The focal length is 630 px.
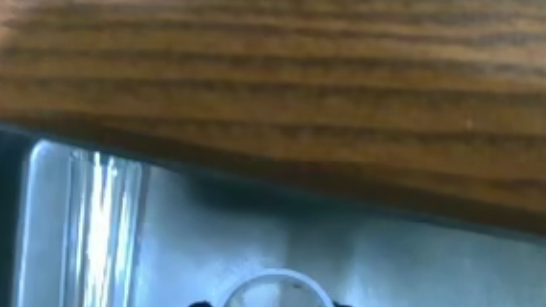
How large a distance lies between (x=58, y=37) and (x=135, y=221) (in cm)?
4.8

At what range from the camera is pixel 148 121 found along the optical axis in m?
0.151

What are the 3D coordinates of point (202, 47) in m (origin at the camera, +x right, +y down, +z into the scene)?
(-0.017, -0.025, 0.146)

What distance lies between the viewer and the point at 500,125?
0.141 meters

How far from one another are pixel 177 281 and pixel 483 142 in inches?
3.18

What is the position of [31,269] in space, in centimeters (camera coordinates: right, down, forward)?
(-6.1, 3.0, 15.9)

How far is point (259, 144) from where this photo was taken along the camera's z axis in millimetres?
148

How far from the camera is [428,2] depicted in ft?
0.452

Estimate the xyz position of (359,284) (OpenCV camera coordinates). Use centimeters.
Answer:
(2.1, 3.1, 15.0)

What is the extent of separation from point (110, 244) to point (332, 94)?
2.60 inches

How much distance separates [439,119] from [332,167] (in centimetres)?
2.7

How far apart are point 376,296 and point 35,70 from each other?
0.100m

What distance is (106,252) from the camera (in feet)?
0.513

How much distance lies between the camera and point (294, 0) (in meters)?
0.141

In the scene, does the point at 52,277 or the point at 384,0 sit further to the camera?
the point at 52,277

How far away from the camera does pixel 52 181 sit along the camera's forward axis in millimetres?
153

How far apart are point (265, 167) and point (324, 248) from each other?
0.024 meters

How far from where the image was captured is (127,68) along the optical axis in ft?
0.490

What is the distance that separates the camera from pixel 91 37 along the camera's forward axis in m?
0.150
